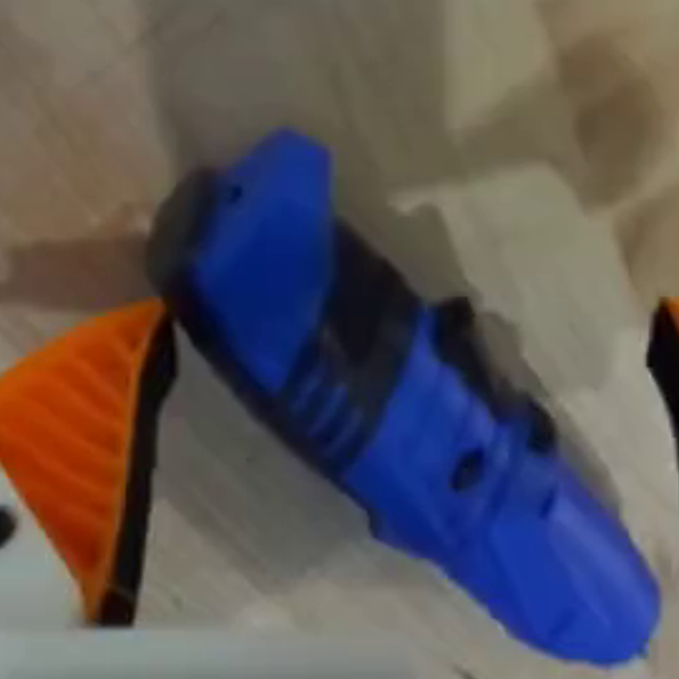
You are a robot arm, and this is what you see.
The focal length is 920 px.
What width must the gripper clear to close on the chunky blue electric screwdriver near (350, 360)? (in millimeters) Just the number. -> 46
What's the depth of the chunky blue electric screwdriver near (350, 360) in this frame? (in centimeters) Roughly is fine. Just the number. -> 19
